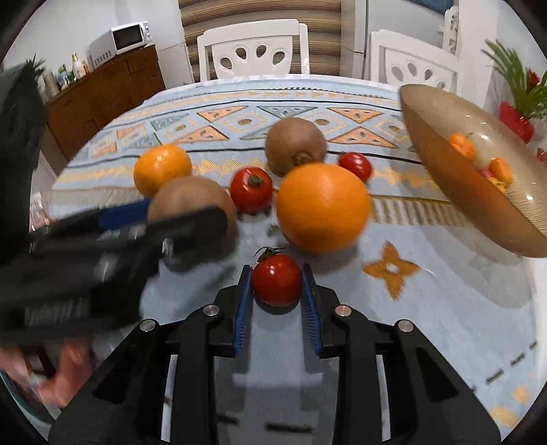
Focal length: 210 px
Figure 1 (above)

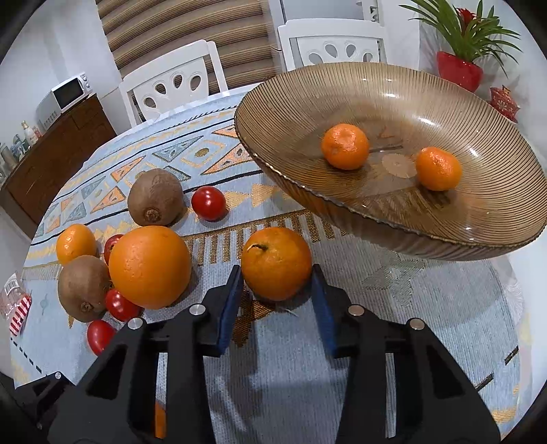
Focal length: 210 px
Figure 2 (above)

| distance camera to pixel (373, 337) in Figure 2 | 6.1 cm |
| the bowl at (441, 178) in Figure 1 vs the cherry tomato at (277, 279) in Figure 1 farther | the bowl |
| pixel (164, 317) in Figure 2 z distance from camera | 12.5 cm |
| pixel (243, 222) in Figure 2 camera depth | 16.6 cm |
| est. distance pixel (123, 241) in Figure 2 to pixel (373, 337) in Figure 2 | 14.0 cm |
